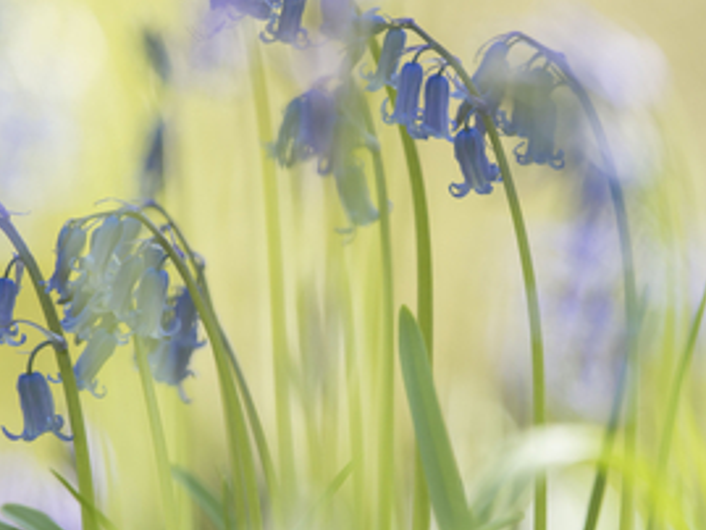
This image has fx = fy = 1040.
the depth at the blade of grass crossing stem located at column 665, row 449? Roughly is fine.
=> It's 0.22m away.
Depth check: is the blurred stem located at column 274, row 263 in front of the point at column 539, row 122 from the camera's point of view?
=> no
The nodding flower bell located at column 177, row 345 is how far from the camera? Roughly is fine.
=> Somewhere near 0.25m.
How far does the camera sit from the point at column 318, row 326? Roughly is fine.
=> 0.30m from the camera.
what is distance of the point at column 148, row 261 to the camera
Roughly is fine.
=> The depth is 0.22m.
